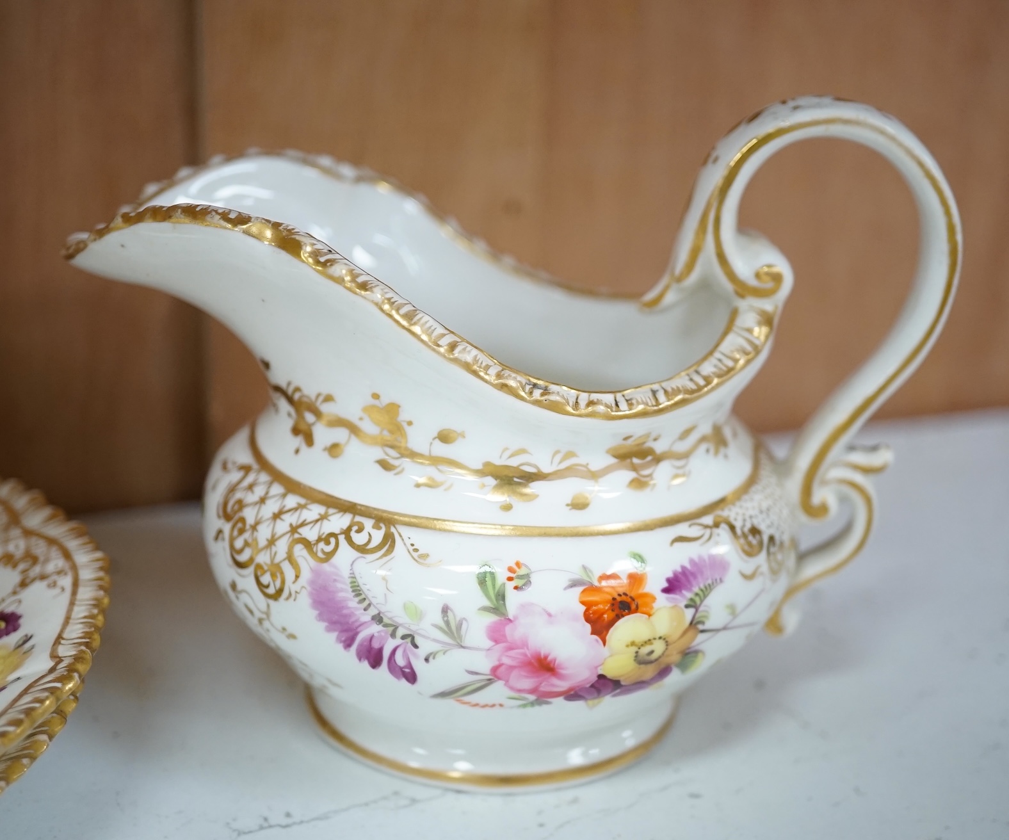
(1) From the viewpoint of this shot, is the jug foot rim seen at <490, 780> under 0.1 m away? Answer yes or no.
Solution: No
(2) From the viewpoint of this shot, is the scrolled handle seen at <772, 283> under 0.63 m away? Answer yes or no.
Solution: Yes
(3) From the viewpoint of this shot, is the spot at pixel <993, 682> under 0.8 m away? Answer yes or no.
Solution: Yes
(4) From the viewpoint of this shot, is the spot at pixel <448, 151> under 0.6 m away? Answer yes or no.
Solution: Yes
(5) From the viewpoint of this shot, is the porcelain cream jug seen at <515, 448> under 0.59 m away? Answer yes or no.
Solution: Yes
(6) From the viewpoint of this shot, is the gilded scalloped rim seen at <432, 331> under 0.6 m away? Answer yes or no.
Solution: Yes
